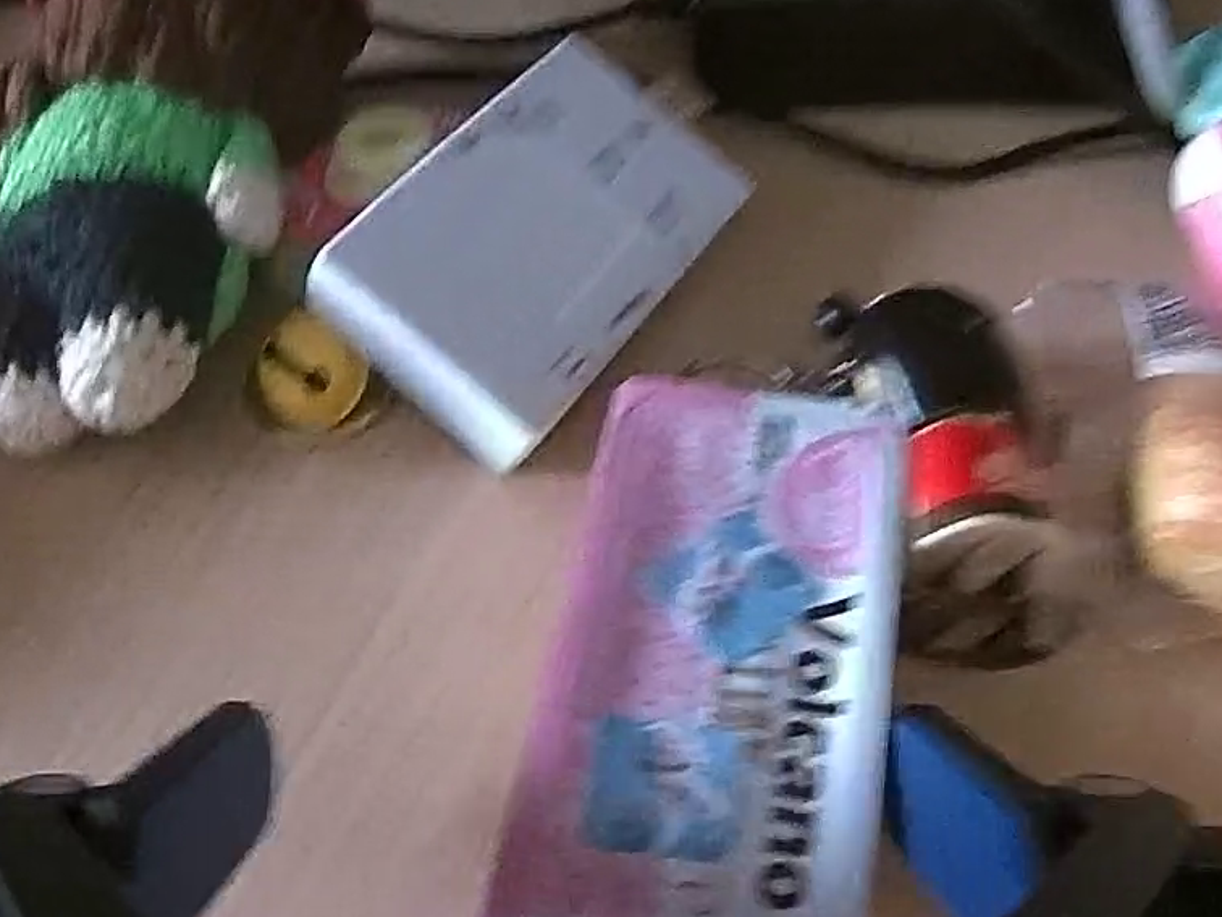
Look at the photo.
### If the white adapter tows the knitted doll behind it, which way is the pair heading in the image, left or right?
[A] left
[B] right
[B]

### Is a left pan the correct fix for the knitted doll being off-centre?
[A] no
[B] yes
[B]

